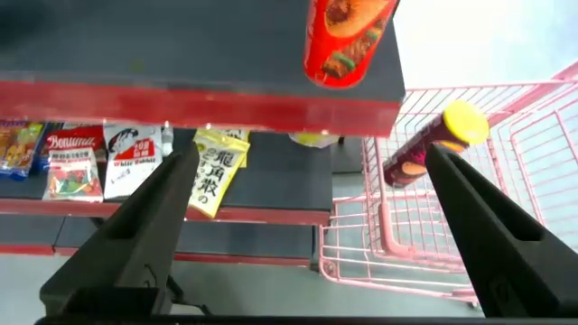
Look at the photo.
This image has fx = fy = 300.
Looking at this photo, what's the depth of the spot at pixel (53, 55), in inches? Roughly 11.0 in
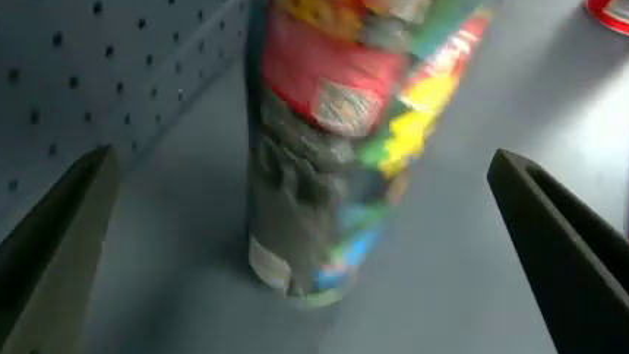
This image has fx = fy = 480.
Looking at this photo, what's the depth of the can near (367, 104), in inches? Roughly 5.4 in
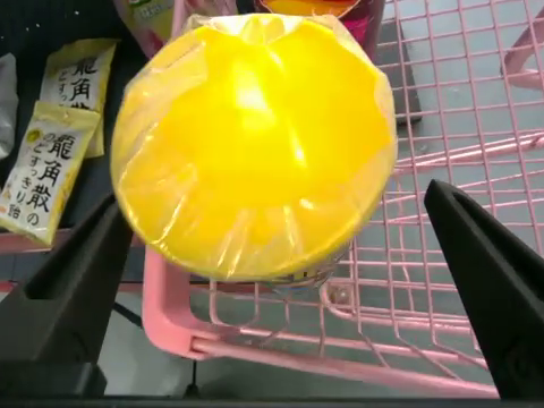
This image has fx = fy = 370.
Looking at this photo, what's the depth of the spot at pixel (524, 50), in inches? Roughly 17.6 in
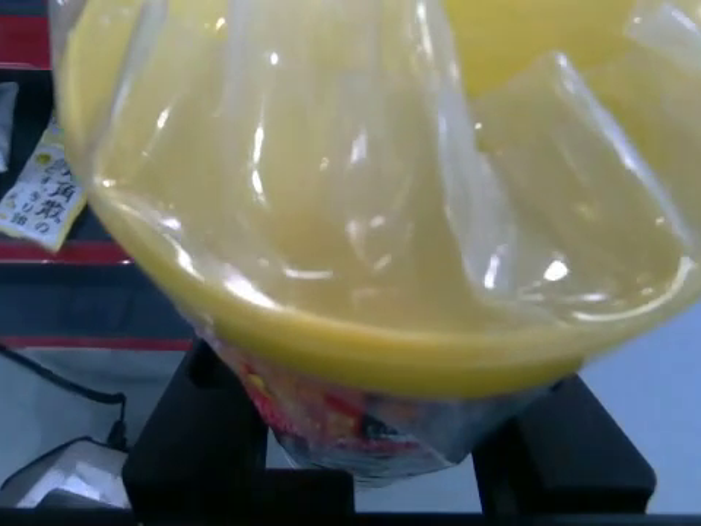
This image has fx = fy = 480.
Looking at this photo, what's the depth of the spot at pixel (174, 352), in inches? Roughly 44.7 in
